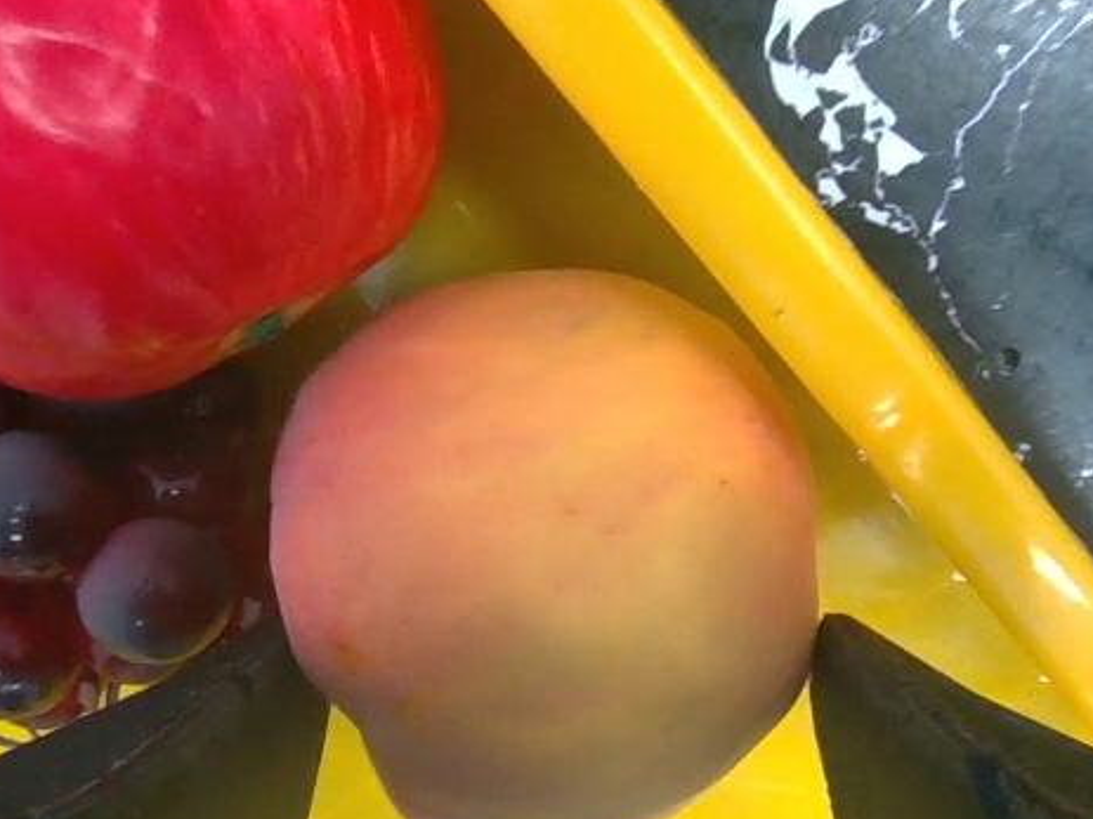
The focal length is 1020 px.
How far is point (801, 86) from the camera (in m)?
0.150
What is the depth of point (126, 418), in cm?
14.1
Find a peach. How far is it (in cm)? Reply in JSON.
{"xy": [546, 551], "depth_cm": 11.1}
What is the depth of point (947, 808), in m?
0.095
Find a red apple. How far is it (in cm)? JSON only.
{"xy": [53, 128], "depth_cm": 8.8}
